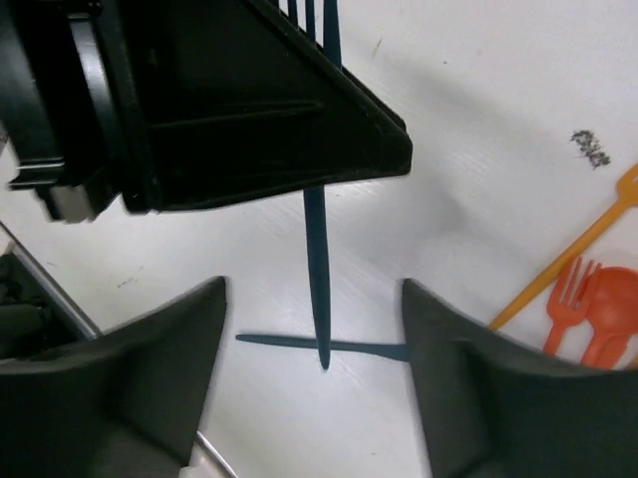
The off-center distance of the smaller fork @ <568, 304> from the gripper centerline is 166 mm to the right.
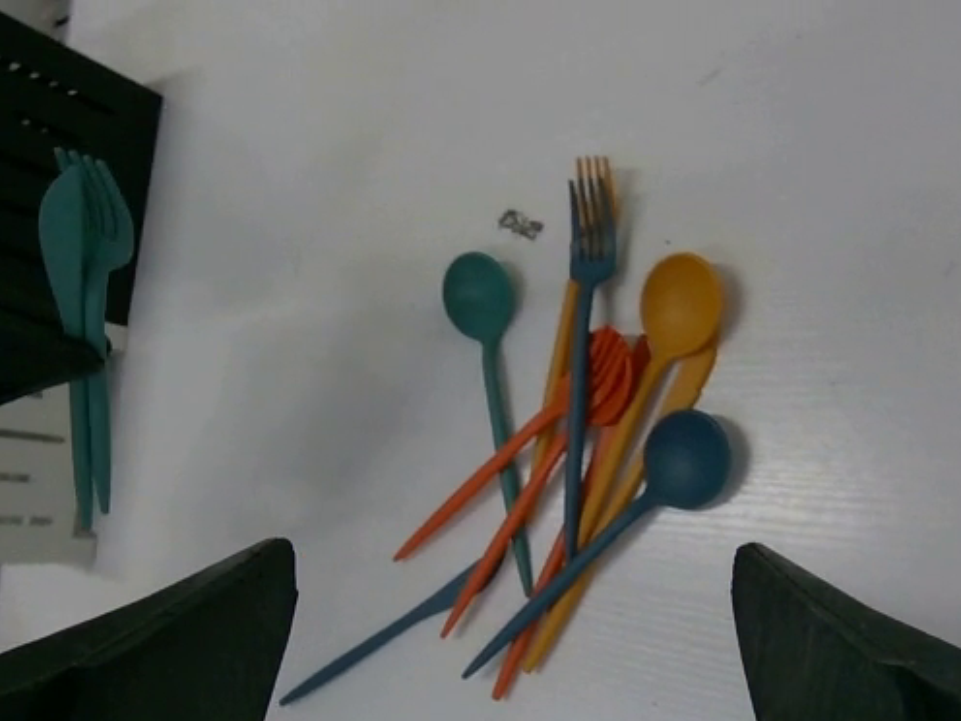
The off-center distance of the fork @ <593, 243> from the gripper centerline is 29 mm to the right.
